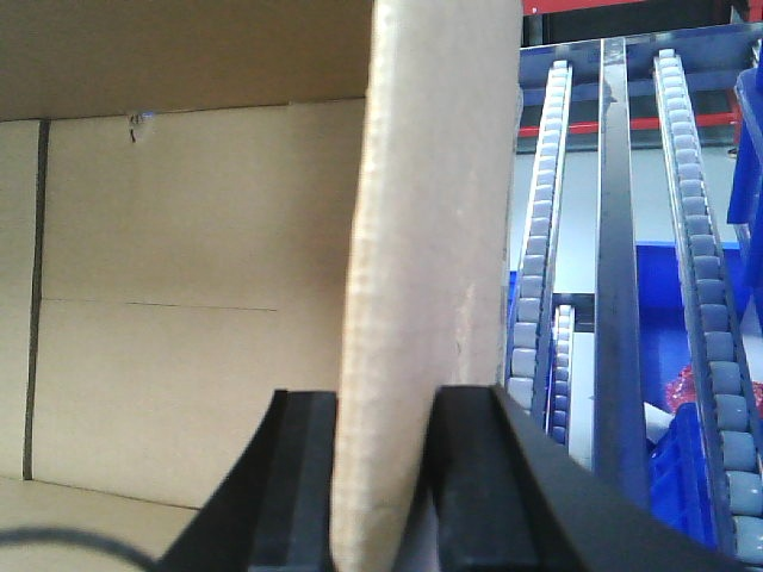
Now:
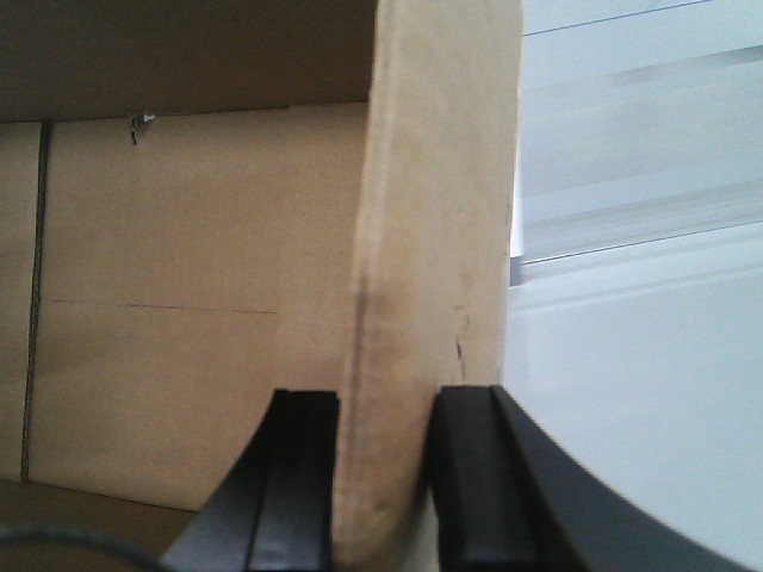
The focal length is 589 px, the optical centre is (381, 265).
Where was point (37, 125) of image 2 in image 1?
[35, 124]
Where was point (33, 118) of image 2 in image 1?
[32, 117]
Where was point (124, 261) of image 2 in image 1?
[125, 261]
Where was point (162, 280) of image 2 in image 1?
[163, 280]
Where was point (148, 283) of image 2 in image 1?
[149, 282]
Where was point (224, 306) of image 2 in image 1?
[225, 306]
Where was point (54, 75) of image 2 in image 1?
[55, 75]
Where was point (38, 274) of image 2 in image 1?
[39, 274]
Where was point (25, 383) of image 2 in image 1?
[26, 382]
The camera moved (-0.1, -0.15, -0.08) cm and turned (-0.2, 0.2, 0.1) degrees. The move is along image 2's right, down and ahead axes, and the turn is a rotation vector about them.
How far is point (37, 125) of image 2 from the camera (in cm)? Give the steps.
Same point in image 1: (35, 124)
Lens distortion: small
Corrected for the turn = (35, 124) rotated by (0.2, -0.2, -0.1) degrees = (32, 122)
Shift in x = 32 - 37 = -5 px, too small to triangulate
Depth ≈ 43.7 cm
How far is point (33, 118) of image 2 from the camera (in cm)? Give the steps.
Same point in image 1: (32, 117)
Lens distortion: small
Corrected for the turn = (32, 117) rotated by (0.2, -0.2, -0.1) degrees = (29, 115)
Shift in x = 29 - 33 = -4 px, too small to triangulate
Depth ≈ 42.9 cm
